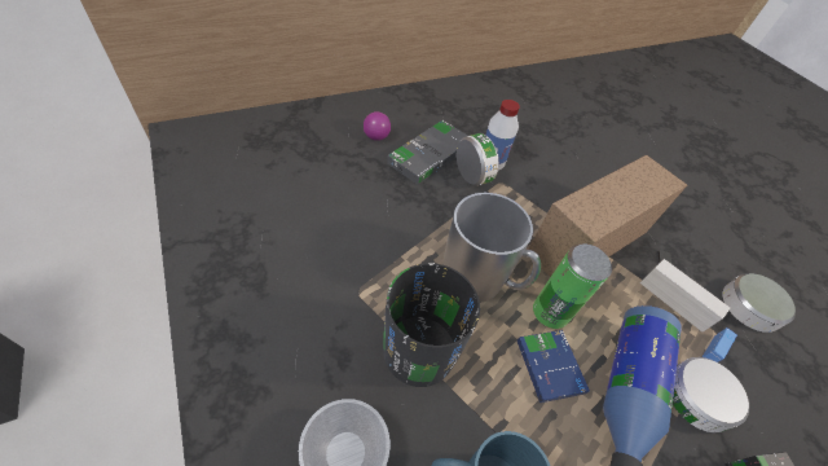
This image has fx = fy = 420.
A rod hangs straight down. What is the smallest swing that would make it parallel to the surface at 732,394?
90°

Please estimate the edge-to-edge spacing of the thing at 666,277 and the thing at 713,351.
0.014m

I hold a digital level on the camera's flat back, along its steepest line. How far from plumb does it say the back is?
51°

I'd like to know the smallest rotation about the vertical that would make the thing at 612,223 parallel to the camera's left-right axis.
34°

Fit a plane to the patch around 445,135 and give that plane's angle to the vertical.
90°

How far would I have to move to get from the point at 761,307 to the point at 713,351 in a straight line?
0.119m

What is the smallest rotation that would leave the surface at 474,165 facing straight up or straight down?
89°

